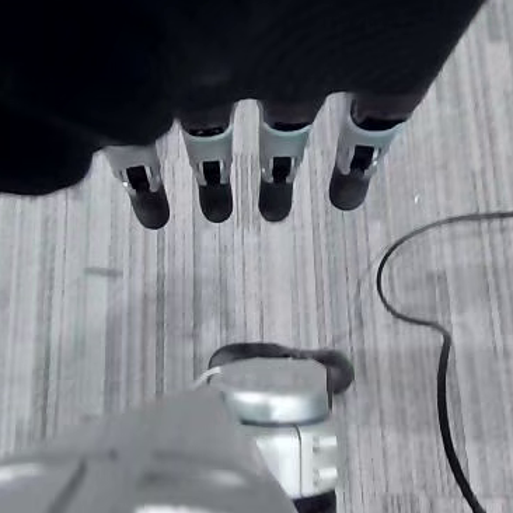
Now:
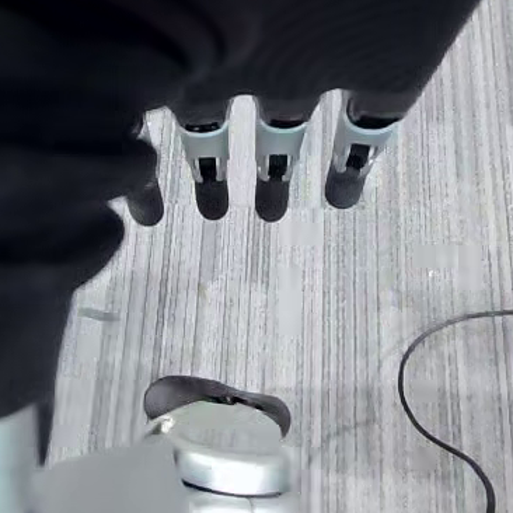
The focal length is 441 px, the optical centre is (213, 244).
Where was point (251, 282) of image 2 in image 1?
[243, 226]
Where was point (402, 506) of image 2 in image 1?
[402, 418]
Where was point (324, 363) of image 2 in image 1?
[318, 294]
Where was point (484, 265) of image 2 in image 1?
[469, 185]
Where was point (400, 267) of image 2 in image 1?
[385, 195]
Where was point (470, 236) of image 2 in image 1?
[453, 158]
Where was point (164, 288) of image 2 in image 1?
[161, 240]
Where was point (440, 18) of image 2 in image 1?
on the gripper
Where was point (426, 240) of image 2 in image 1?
[410, 167]
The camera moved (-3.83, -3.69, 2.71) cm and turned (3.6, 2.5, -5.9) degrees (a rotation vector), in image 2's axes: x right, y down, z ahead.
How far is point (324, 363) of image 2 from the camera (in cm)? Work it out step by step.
In image 1: (318, 294)
Lens distortion: small
Without the rotation = (318, 294) rotated by (-3.6, -2.5, 5.9) degrees = (292, 331)
Parallax in x = 292 - 324 = -32 px
Pixels from centre = 292 - 213 = 79 px
Depth = (focal length * move right - pixels from centre * move ahead) / parallax = (441 * (-3.83) - 79 * 2.71) / (-32) = (-1689.03 - 214.09) / (-32) = -1903.12 / (-32) = 59.5 cm
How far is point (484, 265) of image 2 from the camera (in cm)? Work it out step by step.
In image 1: (469, 185)
Lens distortion: small
Without the rotation = (469, 185) rotated by (-3.6, -2.5, 5.9) degrees = (446, 239)
Parallax in x = 446 - 484 = -38 px
Pixels from centre = 446 - 213 = 233 px
Depth = (focal length * move right - pixels from centre * move ahead) / parallax = (441 * (-3.83) - 233 * 2.71) / (-38) = (-1689.03 - 631.43) / (-38) = -2320.46 / (-38) = 61.1 cm
